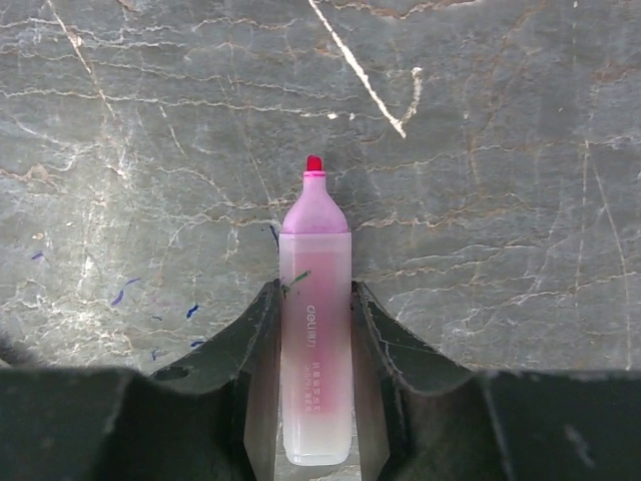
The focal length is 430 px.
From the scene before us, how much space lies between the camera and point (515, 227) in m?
0.174

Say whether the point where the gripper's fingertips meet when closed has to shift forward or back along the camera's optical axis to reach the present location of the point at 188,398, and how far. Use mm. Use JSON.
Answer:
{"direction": "back", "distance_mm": 103}

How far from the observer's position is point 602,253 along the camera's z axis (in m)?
0.180

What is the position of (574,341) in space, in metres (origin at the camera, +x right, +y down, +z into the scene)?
(0.111, 0.044, 0.188)

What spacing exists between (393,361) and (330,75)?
0.109 m

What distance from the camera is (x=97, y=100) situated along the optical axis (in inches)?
5.81

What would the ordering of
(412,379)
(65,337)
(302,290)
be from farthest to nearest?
1. (65,337)
2. (302,290)
3. (412,379)

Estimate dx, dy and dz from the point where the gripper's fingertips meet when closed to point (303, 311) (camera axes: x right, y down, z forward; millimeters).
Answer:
(-4, 5, -11)

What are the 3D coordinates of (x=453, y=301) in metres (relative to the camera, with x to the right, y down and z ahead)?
(0.054, 0.025, 0.177)

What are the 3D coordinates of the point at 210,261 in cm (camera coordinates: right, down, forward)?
(-4.1, 0.8, 16.3)

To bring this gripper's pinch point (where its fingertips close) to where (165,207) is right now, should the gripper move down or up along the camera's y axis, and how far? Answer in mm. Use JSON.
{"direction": "up", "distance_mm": 29}

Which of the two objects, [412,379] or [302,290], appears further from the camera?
[302,290]

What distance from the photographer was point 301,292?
0.137 m

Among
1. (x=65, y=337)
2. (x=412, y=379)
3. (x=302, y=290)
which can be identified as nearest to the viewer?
(x=412, y=379)

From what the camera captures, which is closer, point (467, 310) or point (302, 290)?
point (302, 290)

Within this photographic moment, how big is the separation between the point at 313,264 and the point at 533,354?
0.115m

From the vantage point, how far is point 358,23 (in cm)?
15.1

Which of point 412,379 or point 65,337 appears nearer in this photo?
point 412,379

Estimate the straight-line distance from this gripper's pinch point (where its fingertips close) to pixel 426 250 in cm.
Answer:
5.0

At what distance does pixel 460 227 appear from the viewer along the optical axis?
0.561 feet

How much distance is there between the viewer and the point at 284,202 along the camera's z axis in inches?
6.36

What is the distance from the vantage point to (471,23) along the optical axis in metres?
0.156

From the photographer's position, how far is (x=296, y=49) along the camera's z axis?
151 millimetres

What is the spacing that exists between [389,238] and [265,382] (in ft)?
0.269
